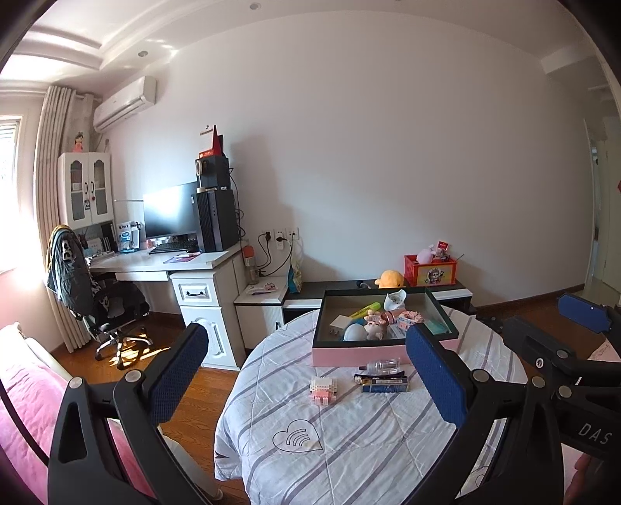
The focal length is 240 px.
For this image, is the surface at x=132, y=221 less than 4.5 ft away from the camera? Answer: nope
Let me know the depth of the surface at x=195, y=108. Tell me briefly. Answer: I'd estimate 5 ft.
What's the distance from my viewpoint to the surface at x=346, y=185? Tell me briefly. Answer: 5 ft.
